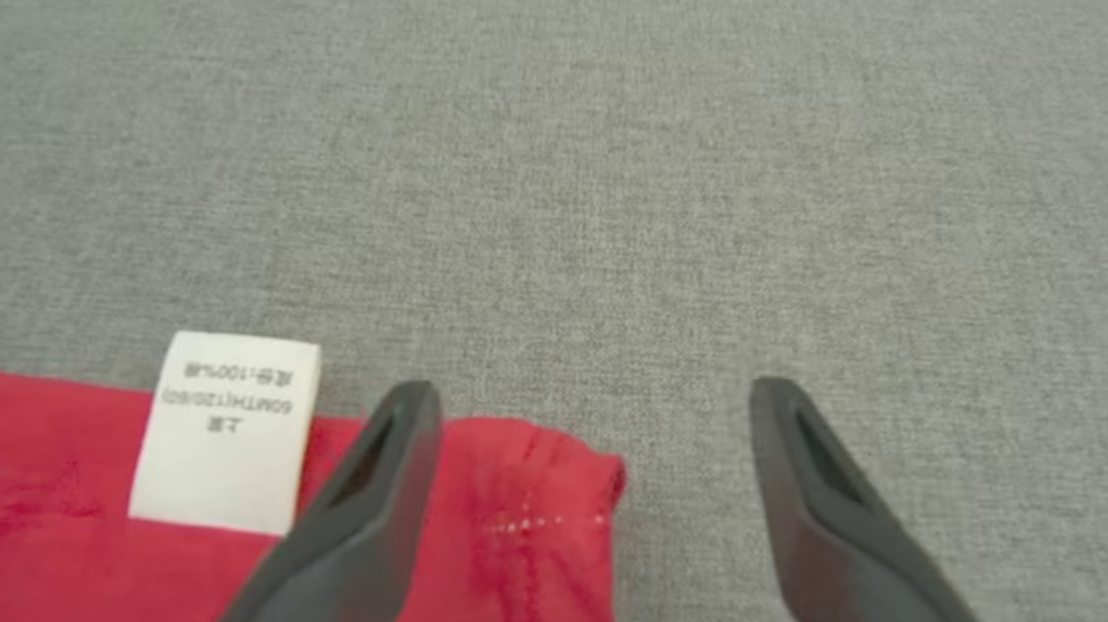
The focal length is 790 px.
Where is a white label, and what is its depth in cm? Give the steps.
Location: (229, 430)
Edges: (208, 526), (242, 335)
Apparent span = sqrt((242 - 208)^2 + (526 - 335)^2) = 194 px
Actual span ≈ 3.2 cm
Depth = focal length * actual span / apparent span = 790 * 3.2 / 194 = 13.0 cm
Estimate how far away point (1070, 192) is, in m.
0.200
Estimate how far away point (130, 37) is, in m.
0.211
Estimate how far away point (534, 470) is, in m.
0.133
